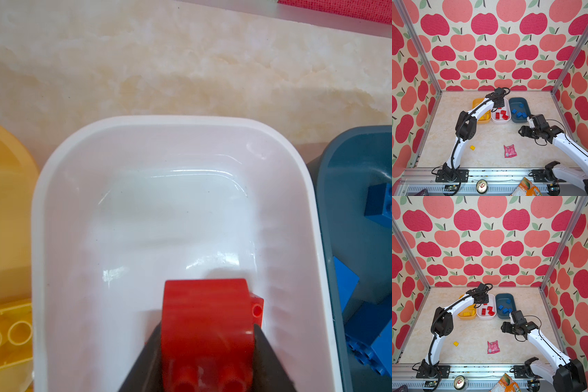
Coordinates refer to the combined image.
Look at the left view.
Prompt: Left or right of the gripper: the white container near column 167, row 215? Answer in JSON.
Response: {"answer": "left"}

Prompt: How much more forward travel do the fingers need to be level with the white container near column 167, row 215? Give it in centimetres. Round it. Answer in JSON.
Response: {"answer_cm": 10}

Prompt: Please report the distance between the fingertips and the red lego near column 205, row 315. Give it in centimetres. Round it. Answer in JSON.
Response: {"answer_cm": 2}

